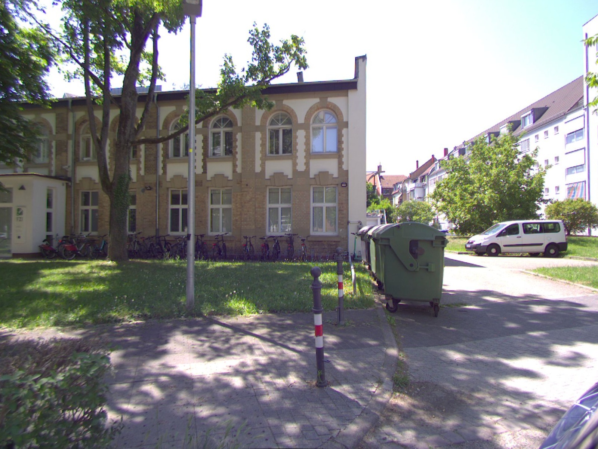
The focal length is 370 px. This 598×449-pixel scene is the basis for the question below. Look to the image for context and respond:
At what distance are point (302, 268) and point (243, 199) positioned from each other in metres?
7.33

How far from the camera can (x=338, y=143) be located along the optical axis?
17.0 meters

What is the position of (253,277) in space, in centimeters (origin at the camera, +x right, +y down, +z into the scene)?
(-107, 119, 874)

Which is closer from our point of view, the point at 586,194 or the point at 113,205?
the point at 113,205

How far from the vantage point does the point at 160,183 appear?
707 inches

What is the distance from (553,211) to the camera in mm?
32447

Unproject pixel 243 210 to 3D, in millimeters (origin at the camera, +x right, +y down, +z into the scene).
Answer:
(-2632, -652, 17310)

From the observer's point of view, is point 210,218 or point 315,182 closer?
point 315,182

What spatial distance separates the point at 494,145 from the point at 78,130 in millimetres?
28478

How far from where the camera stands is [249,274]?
912 cm

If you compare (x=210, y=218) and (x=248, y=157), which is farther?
(x=210, y=218)

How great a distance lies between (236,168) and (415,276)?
12.9 metres

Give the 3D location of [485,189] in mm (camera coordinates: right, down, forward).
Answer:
(14463, -2642, 29323)

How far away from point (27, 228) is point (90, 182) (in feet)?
11.2

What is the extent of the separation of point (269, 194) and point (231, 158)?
2.44 meters

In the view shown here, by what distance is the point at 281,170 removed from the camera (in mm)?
17240

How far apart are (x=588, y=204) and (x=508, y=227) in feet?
54.4

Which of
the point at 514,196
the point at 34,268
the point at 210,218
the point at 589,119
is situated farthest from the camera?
the point at 589,119

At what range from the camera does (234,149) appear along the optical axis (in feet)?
57.4

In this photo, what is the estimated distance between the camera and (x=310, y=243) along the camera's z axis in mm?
16972

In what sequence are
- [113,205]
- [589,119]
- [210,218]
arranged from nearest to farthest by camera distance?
[113,205] → [210,218] → [589,119]

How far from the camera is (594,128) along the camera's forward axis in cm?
3499

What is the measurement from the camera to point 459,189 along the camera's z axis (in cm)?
2765
